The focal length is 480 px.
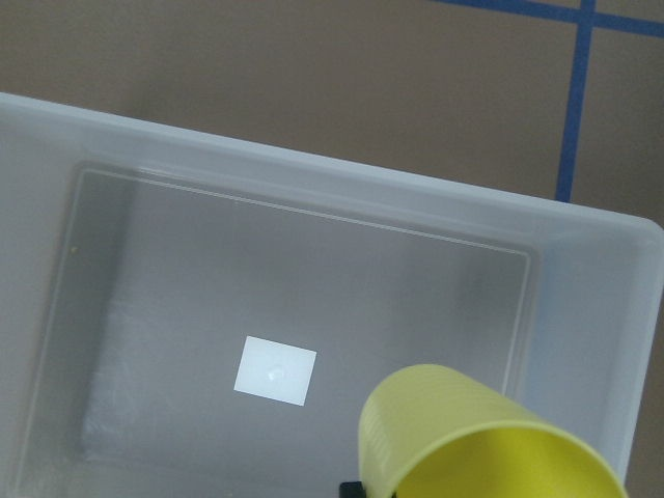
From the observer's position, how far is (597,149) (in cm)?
31.3

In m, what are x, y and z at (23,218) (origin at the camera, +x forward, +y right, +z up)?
(0.272, -0.175, 0.019)

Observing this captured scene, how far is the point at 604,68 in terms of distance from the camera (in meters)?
0.31

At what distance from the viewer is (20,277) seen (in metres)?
0.28

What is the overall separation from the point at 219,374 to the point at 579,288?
218 mm

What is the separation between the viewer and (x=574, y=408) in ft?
0.83

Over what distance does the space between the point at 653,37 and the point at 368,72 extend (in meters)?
0.19

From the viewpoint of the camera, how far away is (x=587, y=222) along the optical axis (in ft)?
0.71

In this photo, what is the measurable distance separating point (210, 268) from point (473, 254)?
0.549 feet

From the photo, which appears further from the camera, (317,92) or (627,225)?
(317,92)

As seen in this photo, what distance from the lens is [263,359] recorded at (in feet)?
1.00

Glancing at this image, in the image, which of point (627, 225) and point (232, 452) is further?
point (232, 452)

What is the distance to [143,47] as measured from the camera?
12.03 inches

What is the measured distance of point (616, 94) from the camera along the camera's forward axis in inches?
12.36

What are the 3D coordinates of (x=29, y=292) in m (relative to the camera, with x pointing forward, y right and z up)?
(0.290, -0.182, -0.024)

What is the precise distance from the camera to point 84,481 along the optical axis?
0.986 ft

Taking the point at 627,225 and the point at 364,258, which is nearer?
the point at 627,225

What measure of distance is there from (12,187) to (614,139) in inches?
14.23

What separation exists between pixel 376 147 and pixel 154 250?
6.09 inches

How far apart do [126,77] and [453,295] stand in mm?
250

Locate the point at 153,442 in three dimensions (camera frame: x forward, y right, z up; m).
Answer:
(0.302, -0.112, -0.119)
